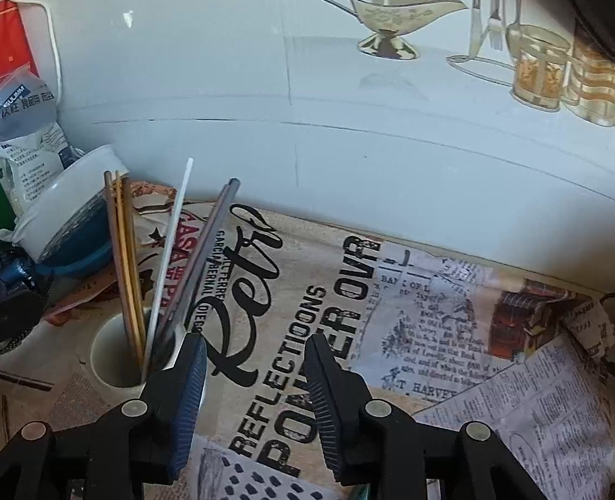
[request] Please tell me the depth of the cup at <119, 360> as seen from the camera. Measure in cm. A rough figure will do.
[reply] About 26 cm
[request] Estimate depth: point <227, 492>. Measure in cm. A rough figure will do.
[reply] About 23 cm
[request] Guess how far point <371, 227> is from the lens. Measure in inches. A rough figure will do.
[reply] About 16 in
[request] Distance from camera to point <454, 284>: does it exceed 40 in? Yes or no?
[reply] No
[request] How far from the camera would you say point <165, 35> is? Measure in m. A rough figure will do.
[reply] About 0.30 m
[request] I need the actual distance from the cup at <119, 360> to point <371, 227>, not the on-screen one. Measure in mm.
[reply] About 310 mm
